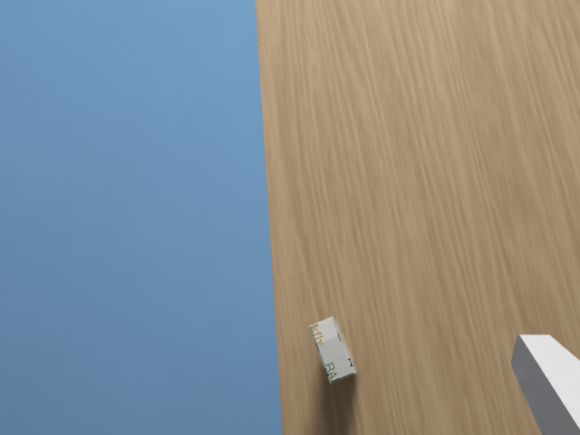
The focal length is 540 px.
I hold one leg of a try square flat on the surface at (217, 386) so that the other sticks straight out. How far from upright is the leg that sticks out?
0°
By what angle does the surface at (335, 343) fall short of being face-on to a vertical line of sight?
2°
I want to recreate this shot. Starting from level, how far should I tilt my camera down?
73°
